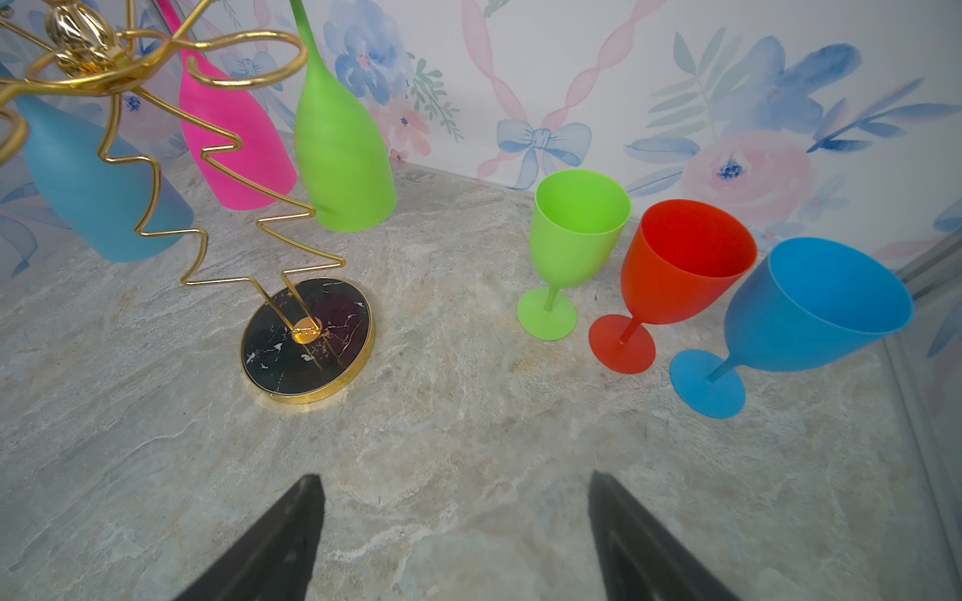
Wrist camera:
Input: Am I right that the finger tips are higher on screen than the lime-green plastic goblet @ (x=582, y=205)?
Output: No.
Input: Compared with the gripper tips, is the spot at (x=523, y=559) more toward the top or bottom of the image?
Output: The spot at (x=523, y=559) is nearer the bottom of the image than the gripper tips.
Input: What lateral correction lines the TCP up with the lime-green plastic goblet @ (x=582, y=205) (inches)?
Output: Roughly 5.1 in right for the lime-green plastic goblet @ (x=582, y=205).
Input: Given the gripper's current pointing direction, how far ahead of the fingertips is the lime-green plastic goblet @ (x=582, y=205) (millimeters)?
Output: Around 273 mm to go.
